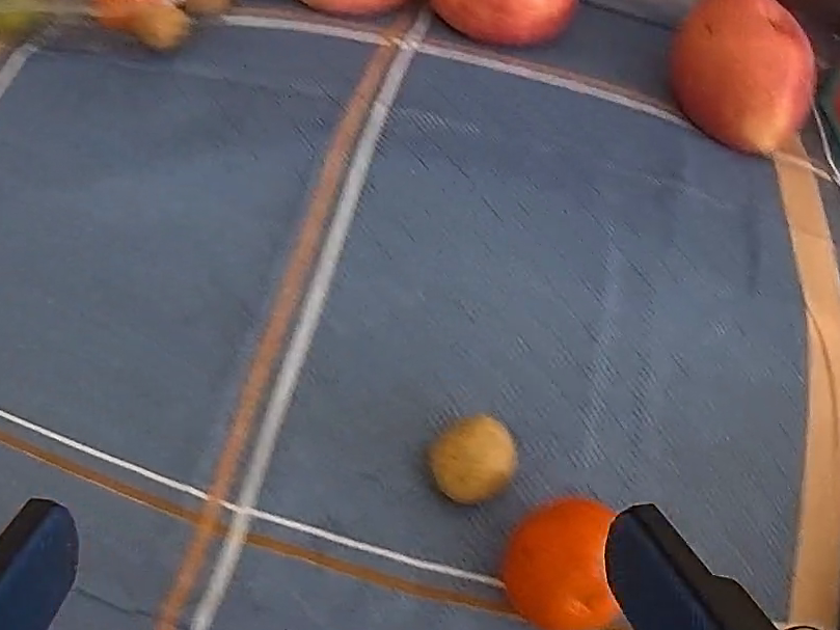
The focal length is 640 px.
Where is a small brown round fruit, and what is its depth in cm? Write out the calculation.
Position in the image: (471, 456)
Opposite edges: (431, 473), (515, 446)
Size in pixels = sqrt((515 - 431)^2 + (473 - 446)^2) = 88 px
Real size: about 2.5 cm
Depth = focal length * real size / size in pixels = 640 * 2.5 / 88 = 18.2 cm
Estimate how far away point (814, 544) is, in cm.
16.7
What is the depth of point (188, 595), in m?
0.172
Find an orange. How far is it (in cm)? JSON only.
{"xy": [552, 573], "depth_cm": 14.8}
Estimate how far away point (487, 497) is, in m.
0.185
